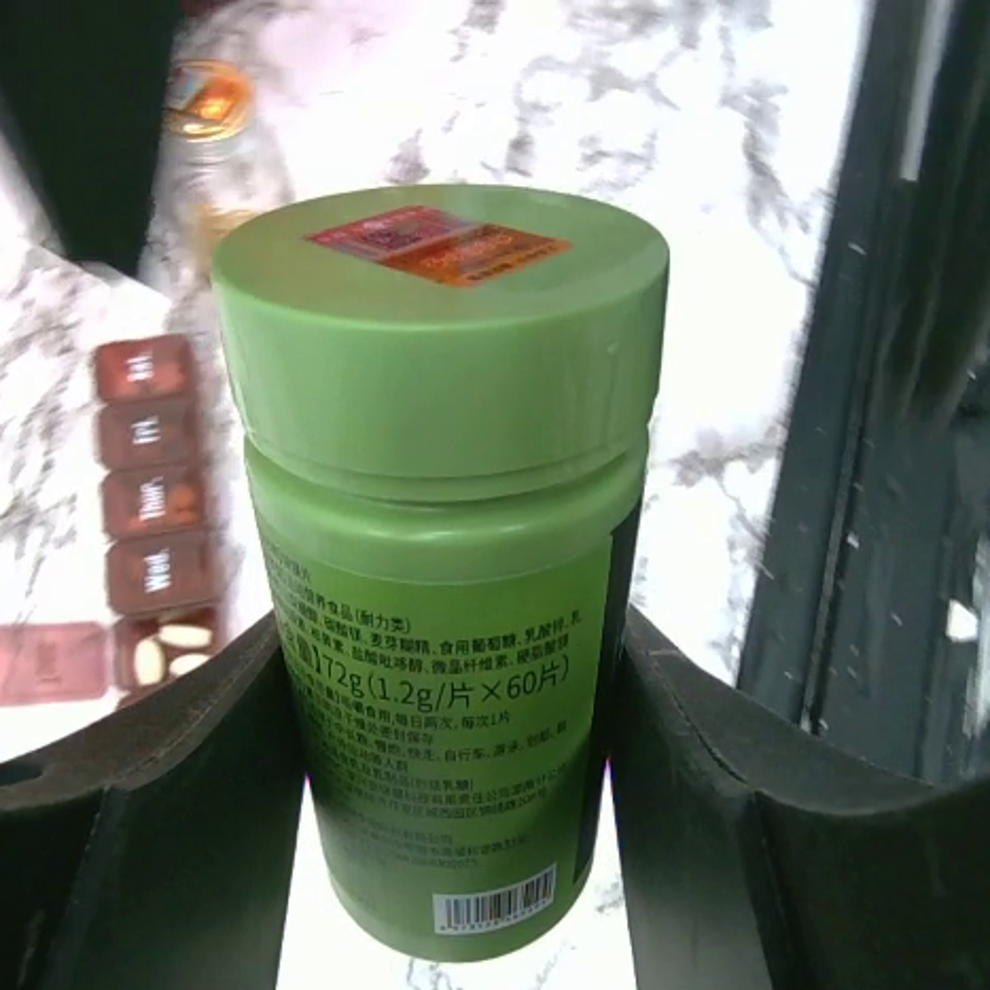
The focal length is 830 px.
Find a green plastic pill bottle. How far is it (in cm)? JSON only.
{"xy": [442, 348], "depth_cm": 7.1}
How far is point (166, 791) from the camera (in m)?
0.079
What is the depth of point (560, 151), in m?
0.415
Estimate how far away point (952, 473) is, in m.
0.370
